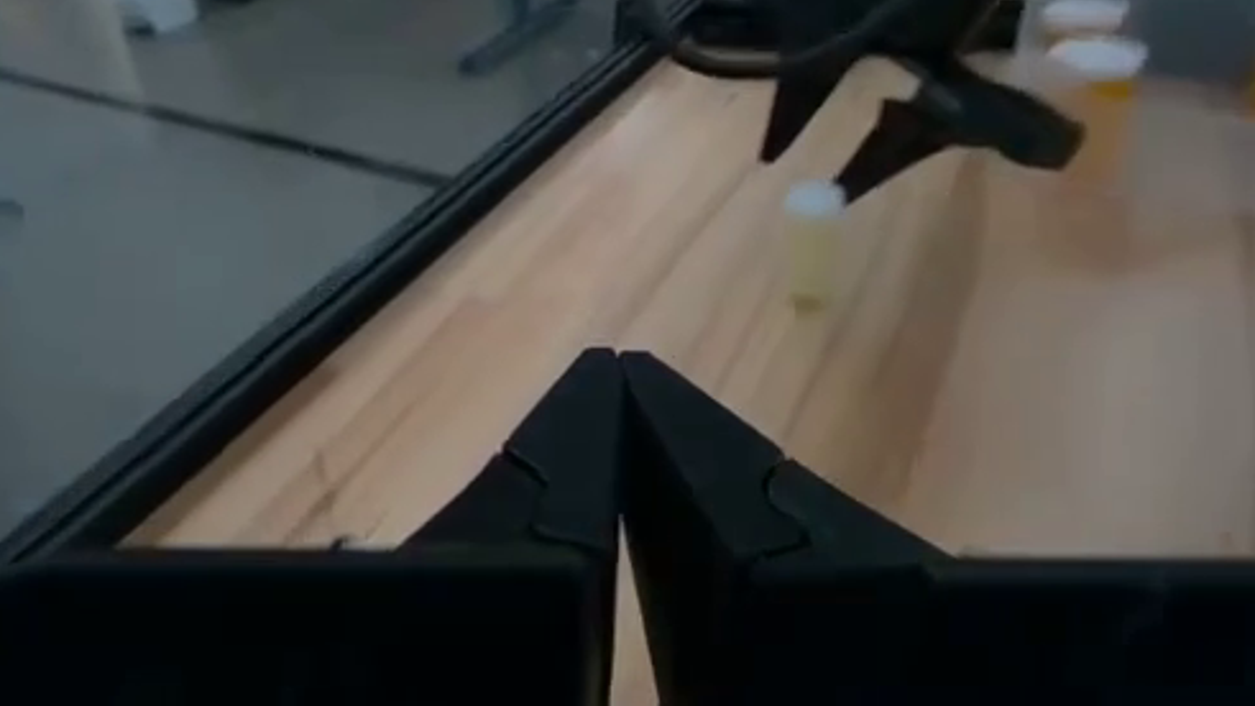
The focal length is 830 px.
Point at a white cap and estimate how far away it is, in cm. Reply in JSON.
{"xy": [1102, 57], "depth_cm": 44.2}
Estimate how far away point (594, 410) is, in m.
0.086
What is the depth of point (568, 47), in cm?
292.6
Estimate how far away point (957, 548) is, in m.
0.295
